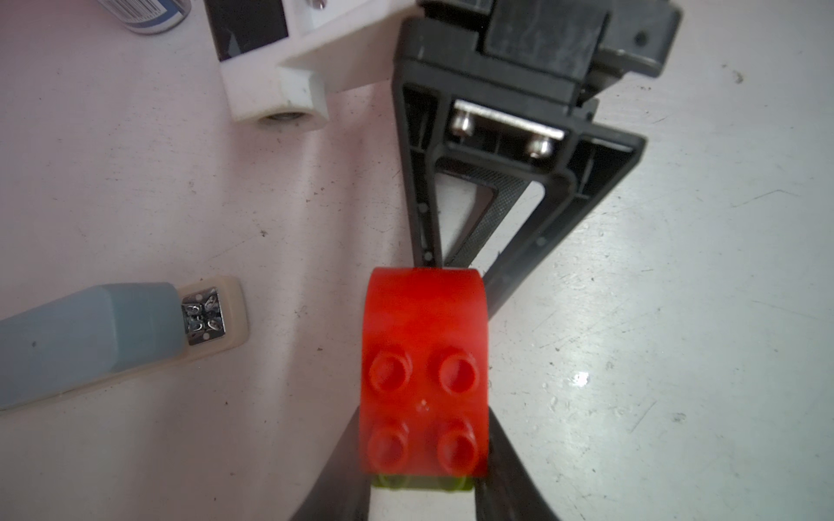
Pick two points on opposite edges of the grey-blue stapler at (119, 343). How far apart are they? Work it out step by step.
True size ≈ 3.6 cm
Opposite edges: (103, 285), (128, 376)
Size in pixels = √((128 - 103)² + (376 - 285)²) = 94 px
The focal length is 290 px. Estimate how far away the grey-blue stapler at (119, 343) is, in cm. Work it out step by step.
Depth = focal length · true size / size in pixels = 290 · 3.6 / 94 = 11.1 cm
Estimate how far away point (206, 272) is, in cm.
17.9
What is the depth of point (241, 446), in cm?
16.6
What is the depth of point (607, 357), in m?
0.16
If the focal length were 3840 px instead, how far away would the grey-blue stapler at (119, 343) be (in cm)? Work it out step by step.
Depth = focal length · true size / size in pixels = 3840 · 3.6 / 94 = 147.1 cm
